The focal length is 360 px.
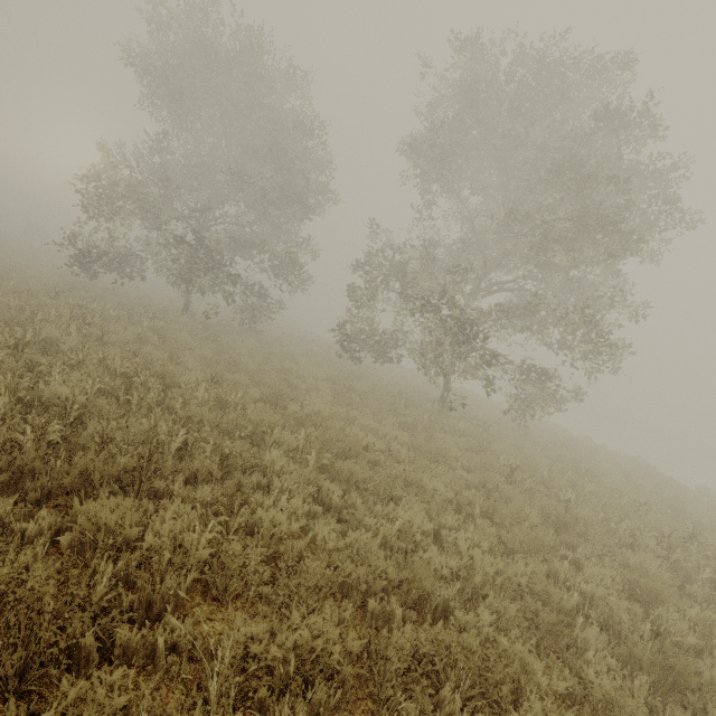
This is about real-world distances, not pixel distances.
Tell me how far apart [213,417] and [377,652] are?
14.6 ft

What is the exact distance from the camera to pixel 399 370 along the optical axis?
25.3 m

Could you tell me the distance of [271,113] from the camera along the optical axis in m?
16.9

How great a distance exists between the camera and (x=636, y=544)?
7.68 meters

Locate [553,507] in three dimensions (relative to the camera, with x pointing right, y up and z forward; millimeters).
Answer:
(3934, -3010, 7215)

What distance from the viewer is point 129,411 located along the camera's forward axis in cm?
595

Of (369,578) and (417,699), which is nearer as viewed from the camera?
(417,699)

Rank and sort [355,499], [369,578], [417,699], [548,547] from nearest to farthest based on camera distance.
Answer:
[417,699] < [369,578] < [355,499] < [548,547]

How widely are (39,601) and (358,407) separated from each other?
9.29m

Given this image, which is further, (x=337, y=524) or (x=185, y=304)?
(x=185, y=304)

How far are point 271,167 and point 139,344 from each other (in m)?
9.95

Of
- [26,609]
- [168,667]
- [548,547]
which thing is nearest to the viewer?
[26,609]

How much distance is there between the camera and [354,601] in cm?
367

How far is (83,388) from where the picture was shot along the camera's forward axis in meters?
6.21

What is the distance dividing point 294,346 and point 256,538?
16657 mm

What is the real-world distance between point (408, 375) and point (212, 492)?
2140 centimetres

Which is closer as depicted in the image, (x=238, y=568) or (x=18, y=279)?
(x=238, y=568)

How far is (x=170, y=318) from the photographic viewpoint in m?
16.4

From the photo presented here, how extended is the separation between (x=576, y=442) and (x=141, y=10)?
27219 mm

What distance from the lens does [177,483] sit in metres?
4.29

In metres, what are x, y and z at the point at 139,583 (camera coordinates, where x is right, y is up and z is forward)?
(-1.74, -1.80, 2.85)

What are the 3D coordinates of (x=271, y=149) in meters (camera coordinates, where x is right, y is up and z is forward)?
(-3.66, 8.82, 15.13)

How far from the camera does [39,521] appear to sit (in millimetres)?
3209
